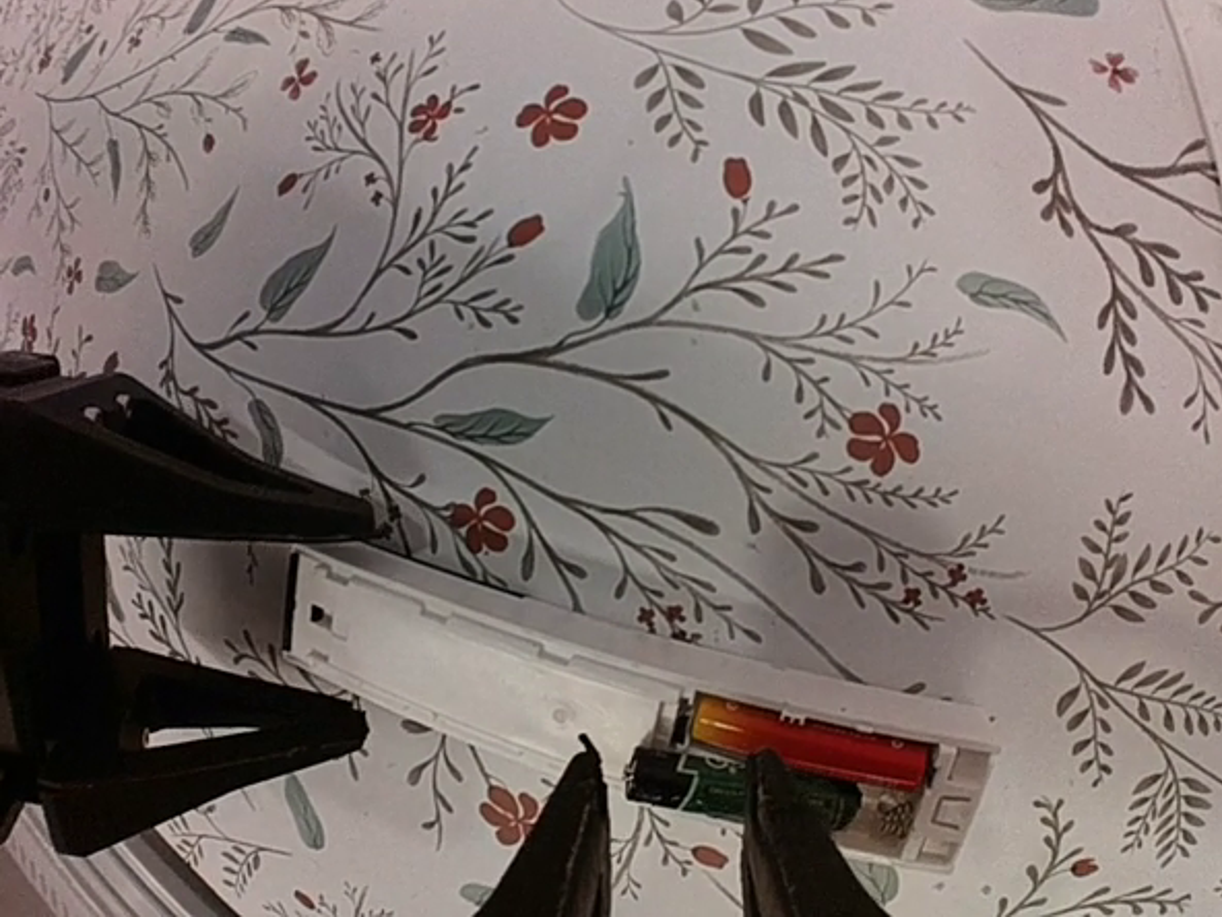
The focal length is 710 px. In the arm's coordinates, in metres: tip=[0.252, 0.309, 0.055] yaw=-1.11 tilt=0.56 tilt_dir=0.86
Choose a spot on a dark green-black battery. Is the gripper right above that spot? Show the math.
Dark green-black battery: pixel (682, 781)
Where the gripper would land: (704, 722)
Error right in the picture ≈ -0.004 m
Error up in the picture ≈ -0.009 m
Picture right, in the arm's axes = (cos(yaw), sin(yaw)) = (cos(-1.11), sin(-1.11)) = (0.445, -0.896)
Picture up, in the arm's axes = (-sin(yaw), cos(yaw)) = (0.896, 0.445)
Move = error right × picture right + error up × picture up = -0.004 × (0.445, -0.896) + (-0.009) × (0.896, 0.445) = (-0.010, 0.000) m
Target = tip + move = (0.252, 0.309) + (-0.010, 0.000) = (0.242, 0.309) m
Length of the move = √((-0.010)² + 0.000²) = 0.010 m
Lined up (within 0.02 m)? 0.010 < 0.02, so yes
